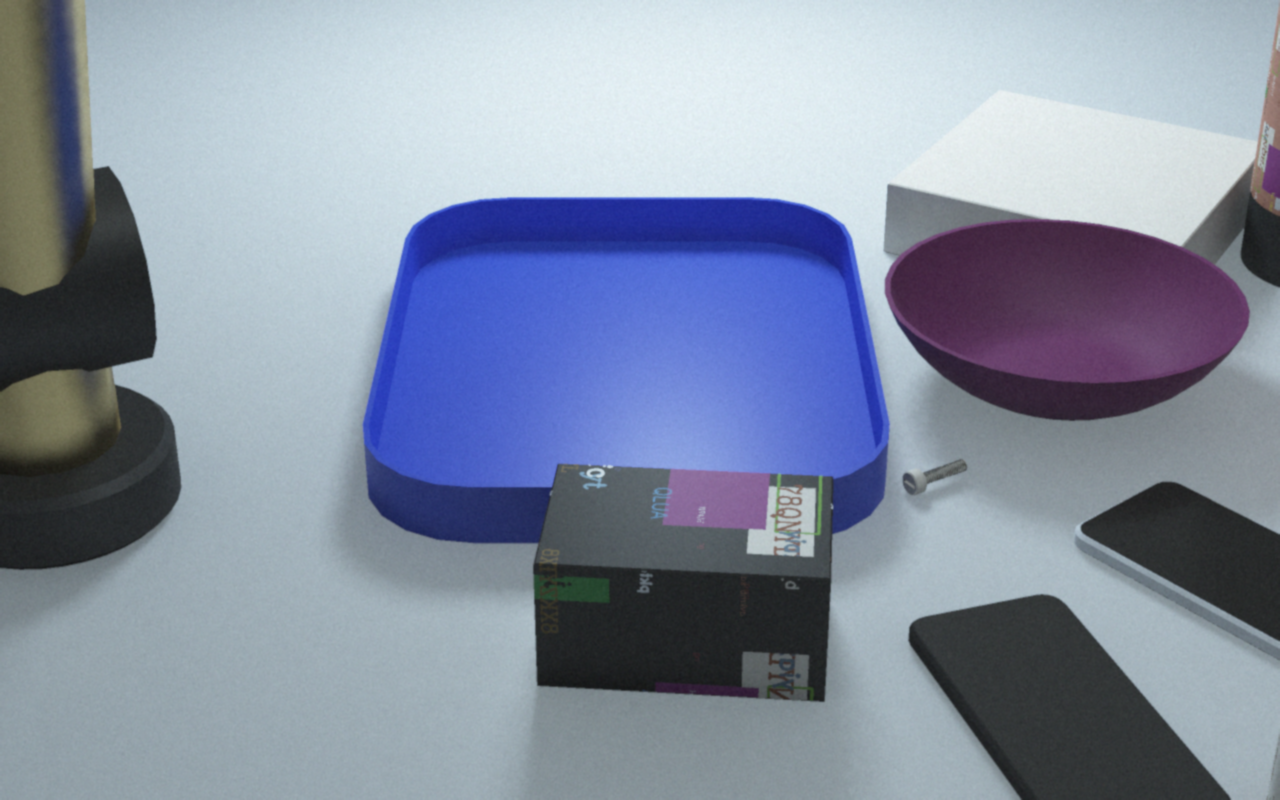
Relative to the camera, the bolt @ (x=921, y=479) sits at a depth of 37.1 inches.
The camera sees the bowl @ (x=1065, y=315) at a depth of 42.6 inches.
Measured from the camera, the farther of the surface at (x=93, y=219) and the box @ (x=1075, y=176) is the box @ (x=1075, y=176).
The camera sees the surface at (x=826, y=290) at a depth of 44.1 inches.
Of the surface at (x=1001, y=115) and the surface at (x=822, y=681), the lower depth value goes to the surface at (x=822, y=681).
The camera is separated from the surface at (x=1128, y=99) by 53.8 inches.
From where the picture was taken, the surface at (x=205, y=310) is about 43.6 inches away.
A straight line from the bowl @ (x=1065, y=315) to the box @ (x=1075, y=176) would be 4.3 inches long.
